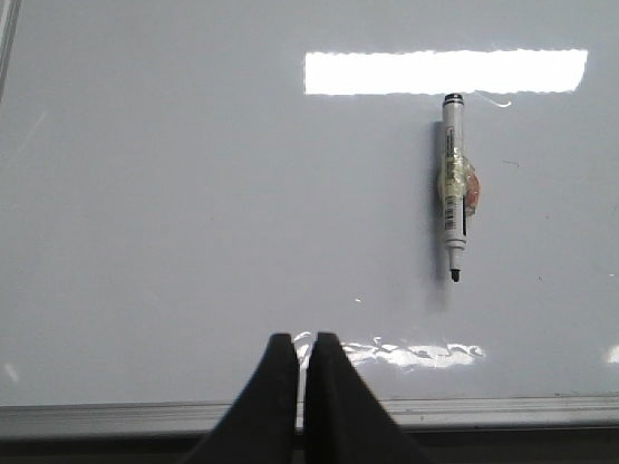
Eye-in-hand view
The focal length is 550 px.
Prompt: Can you tell me which is farther away, the board at (443, 71) or the spot at pixel (511, 300)?
Response: the board at (443, 71)

Prompt: Can you tell me which is farther away, the spot at pixel (336, 358) or the spot at pixel (462, 300)?
Response: the spot at pixel (462, 300)

Prompt: Can you tell me which is farther away, the spot at pixel (245, 353) or the spot at pixel (180, 76)?
Response: the spot at pixel (180, 76)

Prompt: Range to the spot at pixel (531, 329) (inches)?
Response: 14.6 in

Prompt: How far from the camera would you say the spot at pixel (165, 153) is (inches)?
Response: 15.6 in

Prompt: What distance separates the spot at pixel (165, 153) from the board at (443, 71) (inches)?
Response: 8.8 in

Prompt: need distance the spot at pixel (531, 329) to the spot at pixel (511, 300)
(in inches)
Response: 0.9 in

